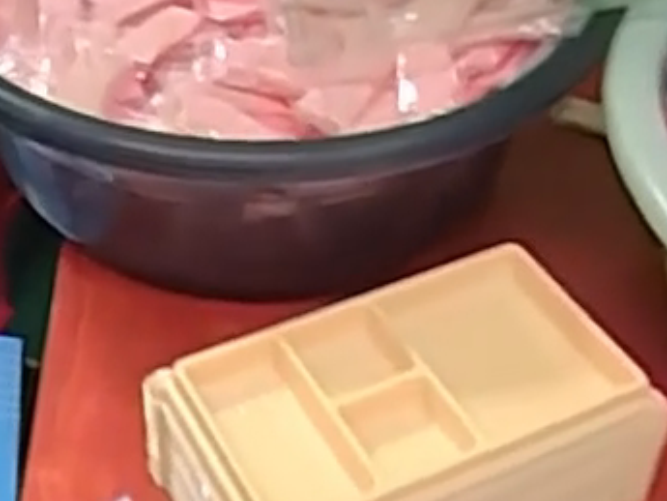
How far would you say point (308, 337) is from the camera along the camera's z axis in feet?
1.332

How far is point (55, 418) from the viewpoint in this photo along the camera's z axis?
43.8 cm

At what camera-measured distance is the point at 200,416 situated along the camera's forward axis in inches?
14.89

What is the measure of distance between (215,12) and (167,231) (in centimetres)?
9.6

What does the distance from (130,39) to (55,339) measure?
0.117m

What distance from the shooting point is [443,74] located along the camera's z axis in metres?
0.463

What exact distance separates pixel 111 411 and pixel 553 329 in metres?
0.149

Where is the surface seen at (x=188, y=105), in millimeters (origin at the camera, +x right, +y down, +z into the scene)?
(-52, -52, 460)

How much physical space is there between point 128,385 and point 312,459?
0.074 metres

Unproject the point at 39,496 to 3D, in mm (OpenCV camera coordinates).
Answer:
(-96, 80, 416)

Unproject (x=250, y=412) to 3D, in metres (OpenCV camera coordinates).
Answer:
(-0.026, 0.050, 0.396)

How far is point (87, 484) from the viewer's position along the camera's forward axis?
42.2cm

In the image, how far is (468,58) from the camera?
1.515 ft

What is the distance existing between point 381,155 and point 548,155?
0.166m

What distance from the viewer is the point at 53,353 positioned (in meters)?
0.452

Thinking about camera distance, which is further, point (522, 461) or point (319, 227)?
point (319, 227)

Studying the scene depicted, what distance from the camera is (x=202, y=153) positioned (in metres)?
0.389

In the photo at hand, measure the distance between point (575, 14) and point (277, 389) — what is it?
172mm

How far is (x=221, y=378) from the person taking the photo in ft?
1.288
